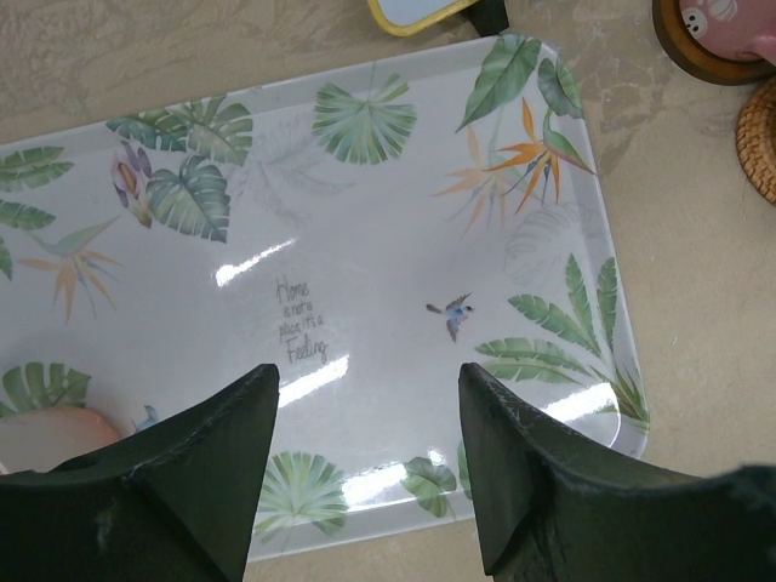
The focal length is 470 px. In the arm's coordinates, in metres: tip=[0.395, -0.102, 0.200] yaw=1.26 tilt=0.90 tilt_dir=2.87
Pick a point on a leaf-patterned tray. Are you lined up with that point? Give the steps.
Leaf-patterned tray: at (370, 227)
Spot straight below the gripper: (392, 349)
Offset right in the image: about -0.015 m
Offset up in the image: about 0.083 m
Image right, in the arm's axes = (cos(yaw), sin(yaw)) = (cos(1.26), sin(1.26)) = (0.306, 0.952)
Image up, in the arm's axes = (-sin(yaw), cos(yaw)) = (-0.952, 0.306)
Move = offset right * image right + offset up * image up = -0.015 * (0.306, 0.952) + 0.083 * (-0.952, 0.306) = (-0.084, 0.011) m
Goal = tip + move = (0.395, -0.102) + (-0.084, 0.011) = (0.311, -0.091) m
Distance to move = sqrt((-0.084)^2 + 0.011^2) = 0.085 m
Lined up (within 0.02 m)? 0.085 >= 0.02, so no
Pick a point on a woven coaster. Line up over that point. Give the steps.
Woven coaster: at (755, 132)
Spot straight below the gripper: (392, 349)
Offset right in the image: about 0.248 m
Offset up in the image: about 0.147 m
Image right, in the arm's axes = (cos(yaw), sin(yaw)) = (cos(1.26), sin(1.26)) = (0.306, 0.952)
Image up, in the arm's axes = (-sin(yaw), cos(yaw)) = (-0.952, 0.306)
Move = offset right * image right + offset up * image up = 0.248 * (0.306, 0.952) + 0.147 * (-0.952, 0.306) = (-0.064, 0.281) m
Goal = tip + move = (0.395, -0.102) + (-0.064, 0.281) = (0.331, 0.179) m
Distance to move = sqrt((-0.064)^2 + 0.281^2) = 0.288 m
Lined up already (within 0.02 m)? 0.288 >= 0.02, so no
